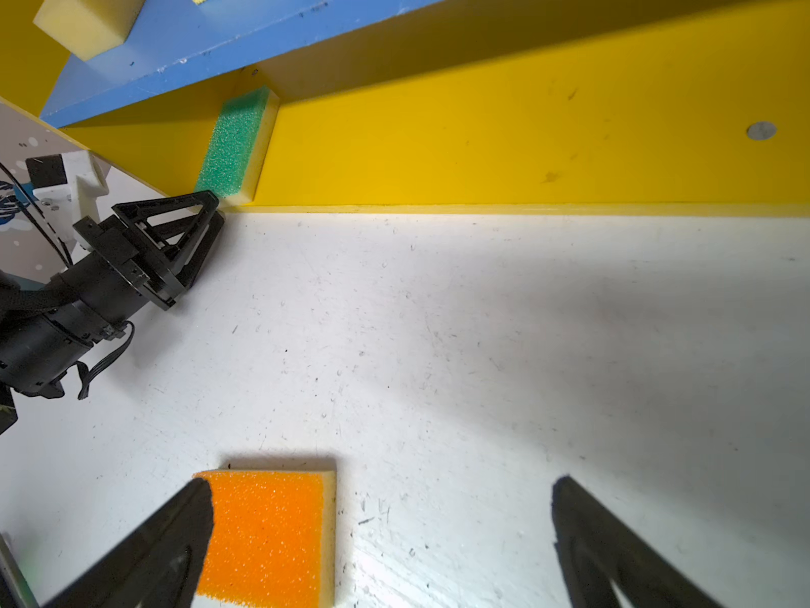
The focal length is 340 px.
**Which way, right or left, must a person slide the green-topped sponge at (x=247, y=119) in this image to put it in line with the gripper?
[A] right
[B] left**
[A]

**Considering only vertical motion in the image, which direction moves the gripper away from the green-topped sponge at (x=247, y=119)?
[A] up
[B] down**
[B]

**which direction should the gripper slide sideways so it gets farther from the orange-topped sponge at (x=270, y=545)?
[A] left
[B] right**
[B]

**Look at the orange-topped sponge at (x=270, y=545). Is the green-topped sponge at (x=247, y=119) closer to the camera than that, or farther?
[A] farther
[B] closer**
[A]

